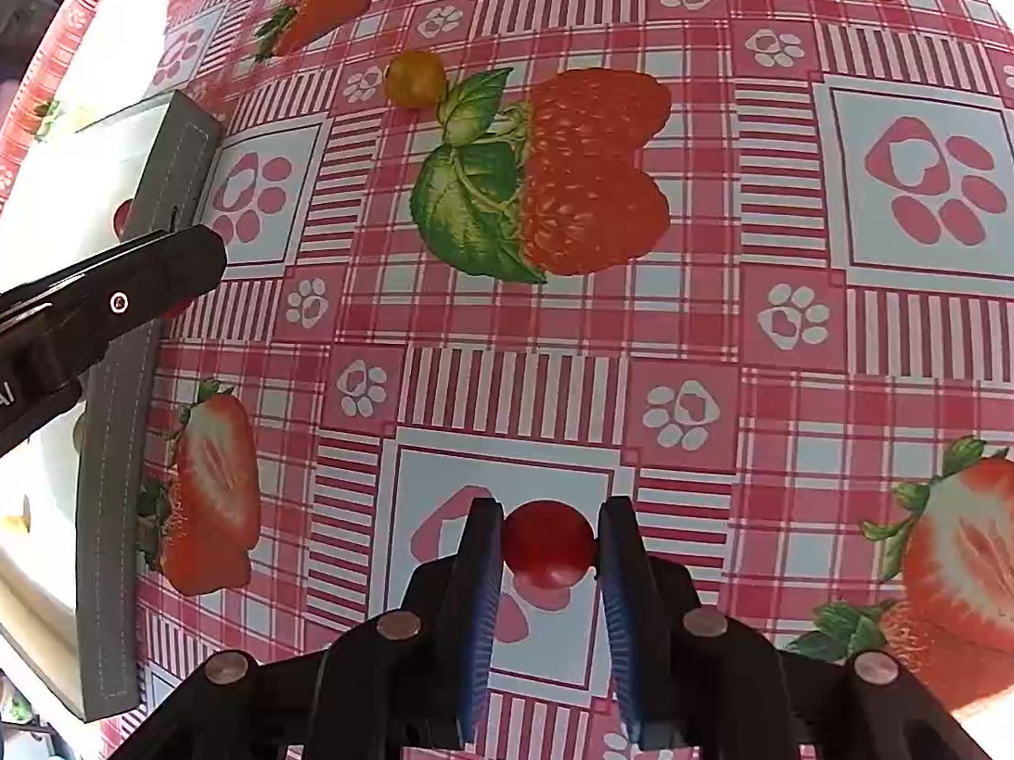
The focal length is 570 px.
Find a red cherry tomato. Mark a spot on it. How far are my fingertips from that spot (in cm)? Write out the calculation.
Where the fingertips would meet: at (551, 530), depth ≈ 12.9 cm
Red cherry tomato: at (548, 545), depth ≈ 11.5 cm
Forward = object depth - fingertip depth = 11.5 - 12.9 = -1.4 cm
Right of the fingertips ≈ -0.1 cm
Down from the fingertips ≈ -0.1 cm
Distance = √(forward² + right² + down²) = √((-1.4)² + (-0.1)² + (-0.1)²) = 1.4 cm
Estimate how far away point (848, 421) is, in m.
0.13
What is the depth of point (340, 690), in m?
0.06
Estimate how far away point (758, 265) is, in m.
0.15
